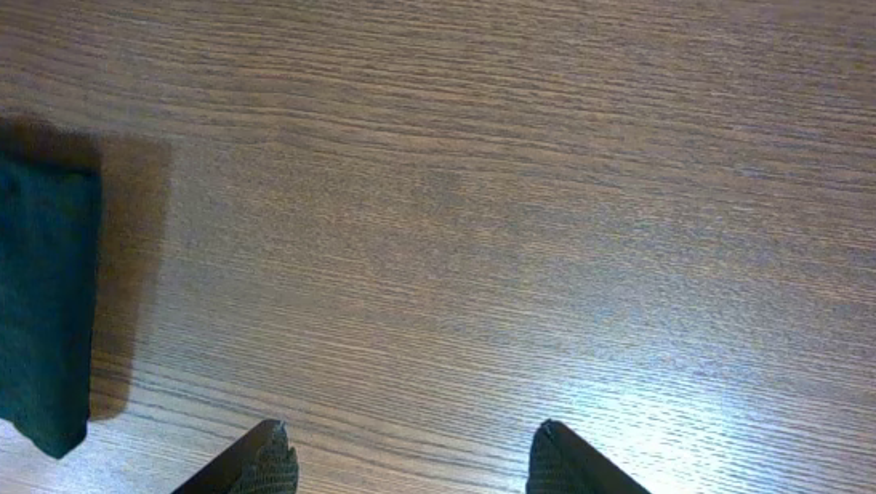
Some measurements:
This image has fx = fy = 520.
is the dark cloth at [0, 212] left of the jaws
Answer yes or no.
Yes.
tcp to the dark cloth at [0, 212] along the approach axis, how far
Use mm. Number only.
180
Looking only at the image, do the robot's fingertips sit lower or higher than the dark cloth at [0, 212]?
Lower.
